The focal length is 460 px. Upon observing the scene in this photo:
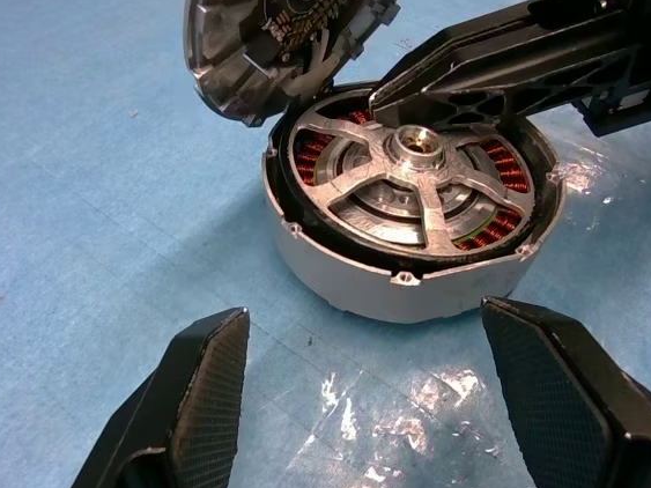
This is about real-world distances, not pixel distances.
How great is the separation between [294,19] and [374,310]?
0.279 feet

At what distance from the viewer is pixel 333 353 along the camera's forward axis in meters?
0.139

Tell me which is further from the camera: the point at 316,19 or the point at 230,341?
the point at 316,19

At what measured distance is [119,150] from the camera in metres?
0.194

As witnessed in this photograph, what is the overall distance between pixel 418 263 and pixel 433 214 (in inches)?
0.66

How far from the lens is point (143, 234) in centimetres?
16.7

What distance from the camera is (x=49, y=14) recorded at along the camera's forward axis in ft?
0.831

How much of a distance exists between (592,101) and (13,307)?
19.8 cm

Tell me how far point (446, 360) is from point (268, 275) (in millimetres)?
64

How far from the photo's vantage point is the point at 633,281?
155 millimetres

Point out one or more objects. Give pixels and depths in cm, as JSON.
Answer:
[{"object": "lid", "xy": [283, 32], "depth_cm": 13.0}, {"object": "motor housing", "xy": [402, 282], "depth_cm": 11.5}, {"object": "spoked rotor", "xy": [415, 184], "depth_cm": 13.1}]

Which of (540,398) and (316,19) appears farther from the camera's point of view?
(316,19)

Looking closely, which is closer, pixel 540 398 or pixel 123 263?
pixel 540 398

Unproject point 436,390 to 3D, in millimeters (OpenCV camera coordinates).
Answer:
(32, 43, 131)

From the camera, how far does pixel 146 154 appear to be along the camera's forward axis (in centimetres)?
19.3

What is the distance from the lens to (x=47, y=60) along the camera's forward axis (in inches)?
9.03

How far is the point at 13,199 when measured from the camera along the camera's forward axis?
6.91 inches

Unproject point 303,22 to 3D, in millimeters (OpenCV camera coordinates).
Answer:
(-6, -63, 132)
